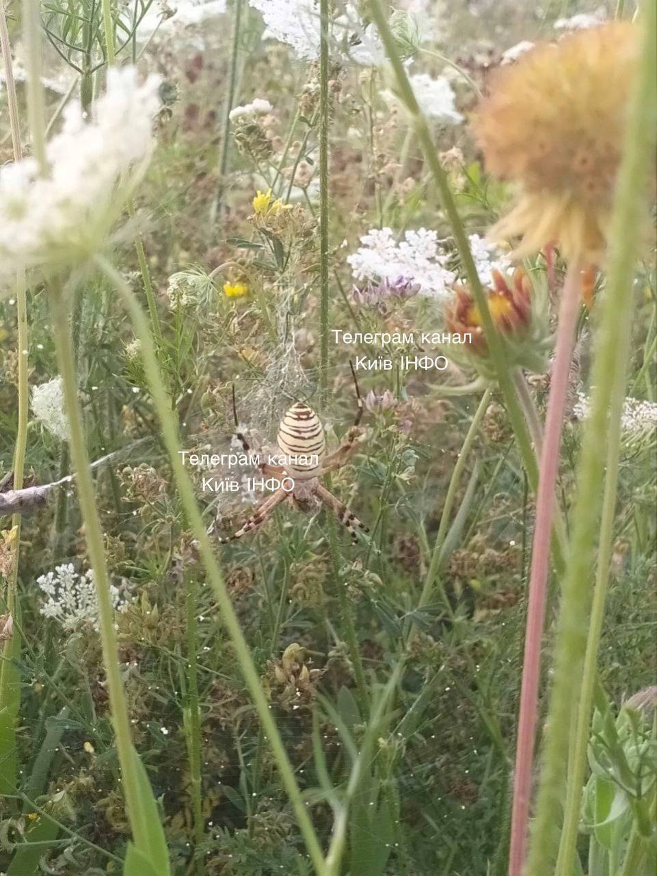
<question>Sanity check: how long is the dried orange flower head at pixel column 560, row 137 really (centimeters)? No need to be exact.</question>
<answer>3 cm</answer>
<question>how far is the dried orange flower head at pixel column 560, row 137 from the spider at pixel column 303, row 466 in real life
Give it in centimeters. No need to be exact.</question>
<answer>11 cm</answer>
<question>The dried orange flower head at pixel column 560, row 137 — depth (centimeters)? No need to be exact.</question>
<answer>17 cm</answer>
